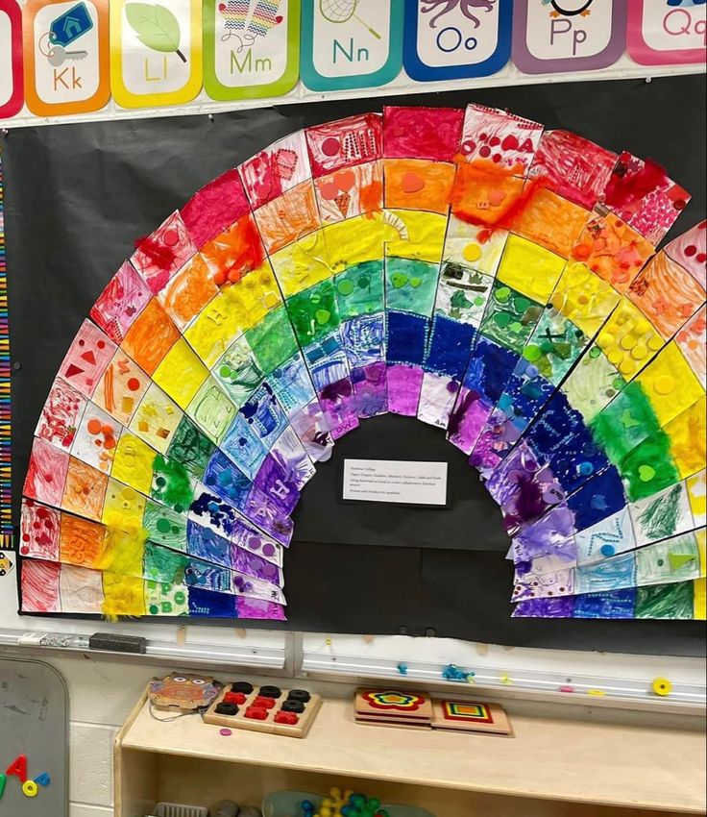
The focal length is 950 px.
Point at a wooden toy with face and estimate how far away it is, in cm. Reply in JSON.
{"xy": [182, 691], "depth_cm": 189.0}
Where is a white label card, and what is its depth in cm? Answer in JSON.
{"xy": [395, 482], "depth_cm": 185.3}
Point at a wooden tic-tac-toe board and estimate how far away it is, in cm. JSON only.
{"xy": [264, 709], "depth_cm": 183.1}
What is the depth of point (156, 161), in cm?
192.1
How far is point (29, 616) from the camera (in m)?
2.035
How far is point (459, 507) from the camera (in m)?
1.835
